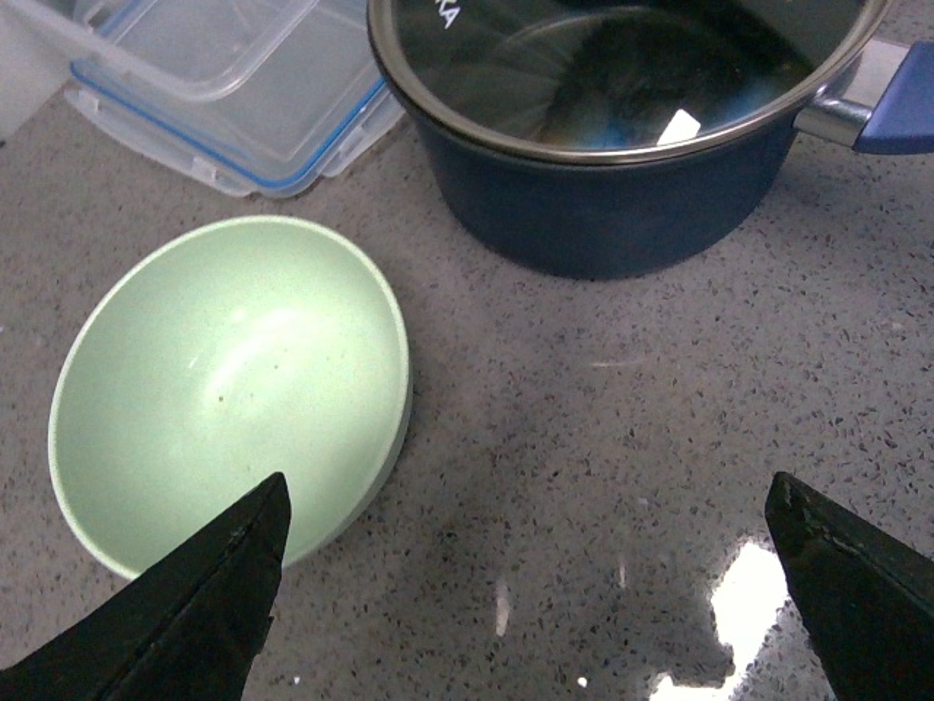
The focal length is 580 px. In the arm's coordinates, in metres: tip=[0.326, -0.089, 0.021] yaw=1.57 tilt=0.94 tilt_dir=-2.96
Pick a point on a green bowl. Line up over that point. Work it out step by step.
Green bowl: at (244, 357)
Going straight down, the gripper lands at: (570, 546)
Gap right in the picture ≈ -0.138 m
Gap up in the picture ≈ 0.080 m
Picture right, in the arm's axes = (cos(yaw), sin(yaw)) = (cos(1.57), sin(1.57)) = (0.001, 1.000)
Picture up, in the arm's axes = (-sin(yaw), cos(yaw)) = (-1.000, 0.001)
Move = gap right × picture right + gap up × picture up = -0.138 × (0.001, 1.000) + 0.080 × (-1.000, 0.001) = (-0.080, -0.138) m
Target = tip + move = (0.326, -0.089) + (-0.080, -0.138) = (0.246, -0.227) m
Length of the move = √((-0.080)² + (-0.138)²) = 0.160 m
Lined up before the move (within 0.02 m)? 0.160 ≥ 0.02, so no
